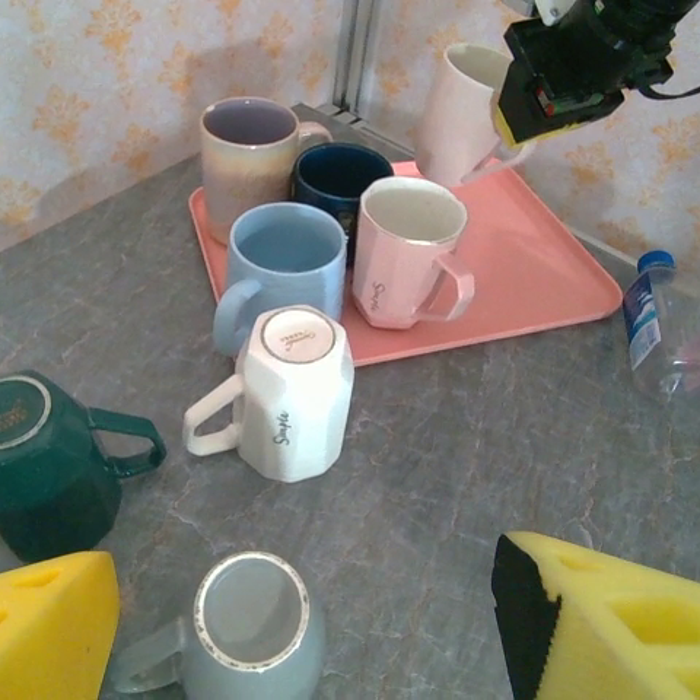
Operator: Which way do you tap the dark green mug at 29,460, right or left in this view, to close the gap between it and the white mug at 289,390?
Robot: Right
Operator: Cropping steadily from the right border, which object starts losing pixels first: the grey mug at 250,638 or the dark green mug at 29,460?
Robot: The grey mug
